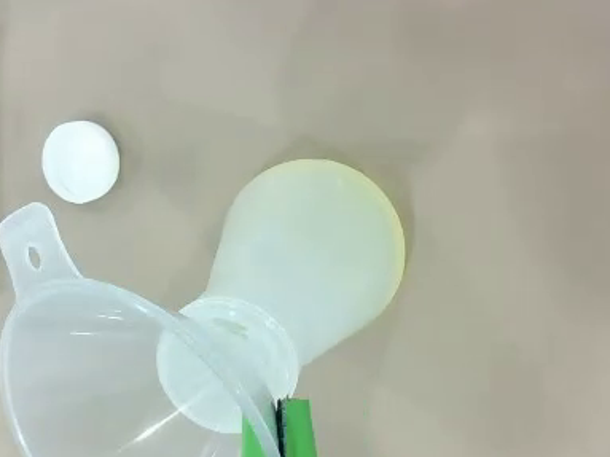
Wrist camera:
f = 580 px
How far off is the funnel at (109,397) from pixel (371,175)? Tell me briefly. 205 millimetres or so.
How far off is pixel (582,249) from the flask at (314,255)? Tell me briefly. 153 millimetres or so.
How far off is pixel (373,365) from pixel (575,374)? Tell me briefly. 126 millimetres or so.
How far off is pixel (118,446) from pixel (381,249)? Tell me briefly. 193 millimetres or so.
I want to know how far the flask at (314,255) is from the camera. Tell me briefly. 310 millimetres, roughly.
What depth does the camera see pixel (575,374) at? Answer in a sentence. That's 318 millimetres.
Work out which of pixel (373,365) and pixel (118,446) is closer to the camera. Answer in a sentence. That would be pixel (118,446).
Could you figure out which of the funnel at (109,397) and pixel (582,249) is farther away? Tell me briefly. Probably pixel (582,249).
